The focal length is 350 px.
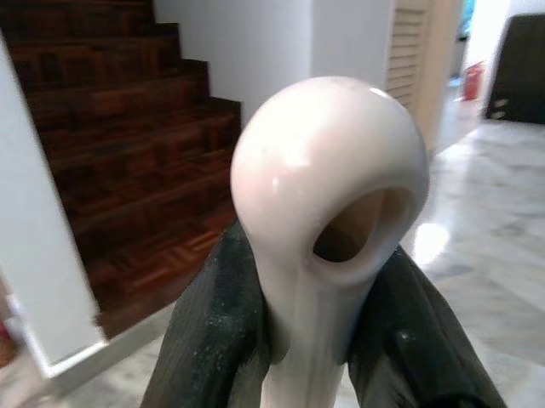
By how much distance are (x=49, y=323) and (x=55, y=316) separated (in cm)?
2.0

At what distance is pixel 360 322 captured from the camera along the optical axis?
0.07 m

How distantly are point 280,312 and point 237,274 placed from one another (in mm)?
11

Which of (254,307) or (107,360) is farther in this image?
(107,360)

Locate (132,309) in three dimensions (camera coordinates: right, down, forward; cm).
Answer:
(-38.5, 28.5, 91.9)

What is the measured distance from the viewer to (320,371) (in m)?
0.08

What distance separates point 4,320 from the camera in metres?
0.95

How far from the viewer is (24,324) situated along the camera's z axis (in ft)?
2.79

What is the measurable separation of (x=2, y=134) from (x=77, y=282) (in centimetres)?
35.7

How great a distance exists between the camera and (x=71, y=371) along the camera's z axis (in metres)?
0.85

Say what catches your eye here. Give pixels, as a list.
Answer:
- knob (328,195)

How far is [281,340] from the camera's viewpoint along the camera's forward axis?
70 millimetres

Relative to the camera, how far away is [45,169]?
28.23 inches

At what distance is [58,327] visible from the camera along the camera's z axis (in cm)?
81.5

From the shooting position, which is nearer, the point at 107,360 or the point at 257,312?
the point at 257,312

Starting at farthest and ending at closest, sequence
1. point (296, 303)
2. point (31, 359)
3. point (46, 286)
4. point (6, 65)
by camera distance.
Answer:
point (31, 359) → point (46, 286) → point (6, 65) → point (296, 303)

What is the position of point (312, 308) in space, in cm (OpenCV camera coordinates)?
(0.6, 1.9, 6.2)

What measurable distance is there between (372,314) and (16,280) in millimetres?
906
